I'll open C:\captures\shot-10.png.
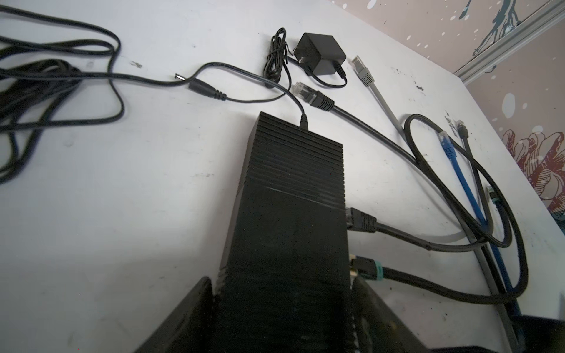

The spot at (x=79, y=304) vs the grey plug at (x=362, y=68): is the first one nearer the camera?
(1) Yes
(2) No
(1)
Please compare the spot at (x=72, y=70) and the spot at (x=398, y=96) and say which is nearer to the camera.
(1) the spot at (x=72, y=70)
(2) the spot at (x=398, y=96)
(1)
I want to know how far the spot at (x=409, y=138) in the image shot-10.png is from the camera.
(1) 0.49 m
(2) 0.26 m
(2)
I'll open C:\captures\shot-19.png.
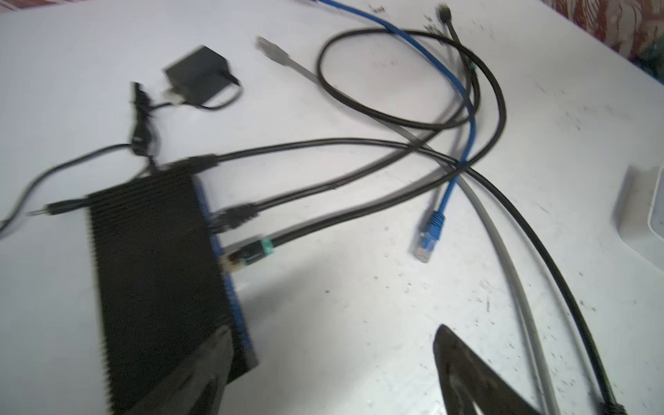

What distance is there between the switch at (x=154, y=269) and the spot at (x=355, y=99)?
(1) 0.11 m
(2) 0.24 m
(2)
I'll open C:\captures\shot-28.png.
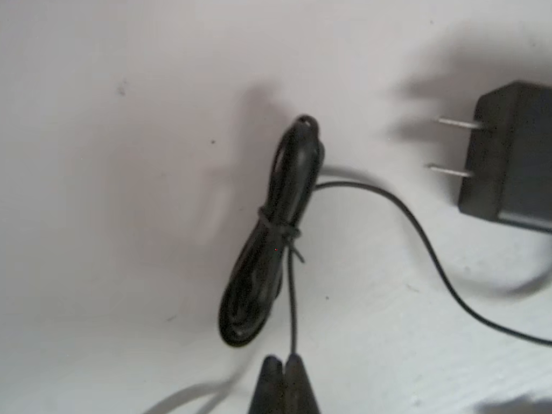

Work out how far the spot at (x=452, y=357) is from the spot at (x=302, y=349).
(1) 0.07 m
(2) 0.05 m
(2)
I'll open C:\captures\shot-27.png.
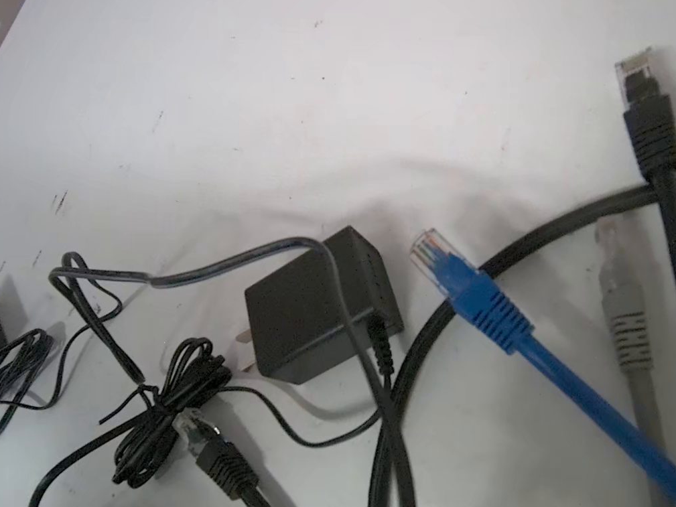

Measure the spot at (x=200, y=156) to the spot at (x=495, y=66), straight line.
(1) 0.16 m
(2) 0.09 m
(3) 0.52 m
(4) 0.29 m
(1)
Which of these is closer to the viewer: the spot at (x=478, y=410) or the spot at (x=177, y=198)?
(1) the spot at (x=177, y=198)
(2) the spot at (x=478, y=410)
(2)
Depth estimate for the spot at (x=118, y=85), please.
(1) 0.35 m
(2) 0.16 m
(1)
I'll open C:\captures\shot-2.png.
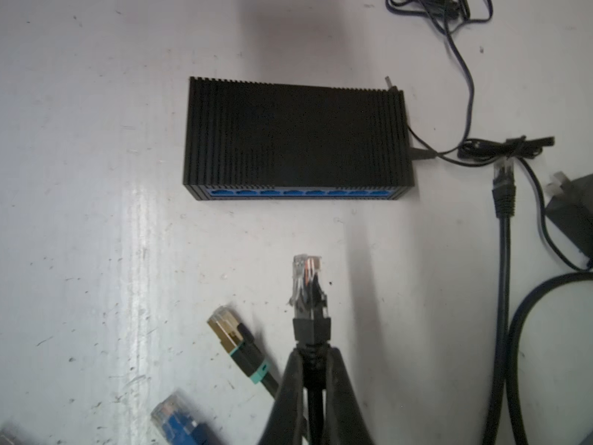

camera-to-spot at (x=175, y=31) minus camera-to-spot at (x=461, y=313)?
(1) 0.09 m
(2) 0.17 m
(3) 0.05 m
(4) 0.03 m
(4)
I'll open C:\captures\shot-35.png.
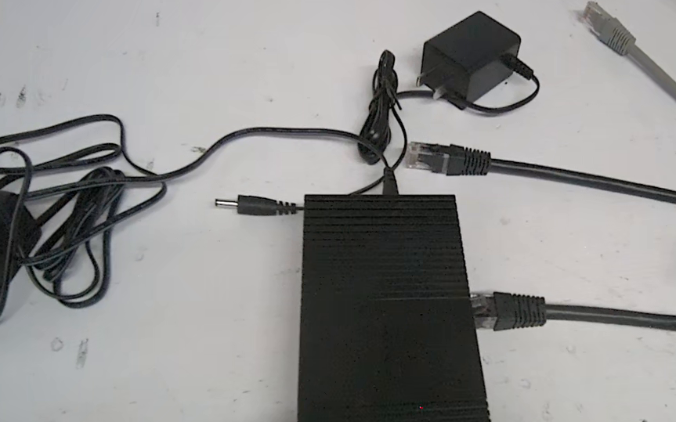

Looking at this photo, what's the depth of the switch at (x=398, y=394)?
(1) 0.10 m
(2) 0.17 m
(2)
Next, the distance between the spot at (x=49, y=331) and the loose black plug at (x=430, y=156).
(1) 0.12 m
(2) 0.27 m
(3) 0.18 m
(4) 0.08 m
(3)
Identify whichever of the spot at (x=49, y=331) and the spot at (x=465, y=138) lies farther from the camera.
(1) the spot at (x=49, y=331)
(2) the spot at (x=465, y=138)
(2)
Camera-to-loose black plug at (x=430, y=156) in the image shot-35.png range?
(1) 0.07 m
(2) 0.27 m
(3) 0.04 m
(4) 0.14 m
(2)
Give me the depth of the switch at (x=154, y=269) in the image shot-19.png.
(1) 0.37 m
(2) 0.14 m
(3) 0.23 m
(2)
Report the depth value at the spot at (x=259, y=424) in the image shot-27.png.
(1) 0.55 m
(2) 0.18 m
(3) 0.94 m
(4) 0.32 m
(2)
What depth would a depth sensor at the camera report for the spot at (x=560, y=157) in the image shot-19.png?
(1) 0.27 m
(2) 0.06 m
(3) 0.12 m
(1)
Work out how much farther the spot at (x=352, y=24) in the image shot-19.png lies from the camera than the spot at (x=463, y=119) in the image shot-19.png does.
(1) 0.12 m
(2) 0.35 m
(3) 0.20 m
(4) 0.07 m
(4)
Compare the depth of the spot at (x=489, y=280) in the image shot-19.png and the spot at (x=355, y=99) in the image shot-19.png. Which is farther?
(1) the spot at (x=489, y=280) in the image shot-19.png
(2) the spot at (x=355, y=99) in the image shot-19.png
(2)
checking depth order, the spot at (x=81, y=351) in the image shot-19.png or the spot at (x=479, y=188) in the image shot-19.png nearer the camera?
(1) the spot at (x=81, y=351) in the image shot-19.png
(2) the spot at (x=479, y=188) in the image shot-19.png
(1)
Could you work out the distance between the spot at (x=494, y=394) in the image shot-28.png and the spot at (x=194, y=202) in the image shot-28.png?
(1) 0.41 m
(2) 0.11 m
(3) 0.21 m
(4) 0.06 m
(2)
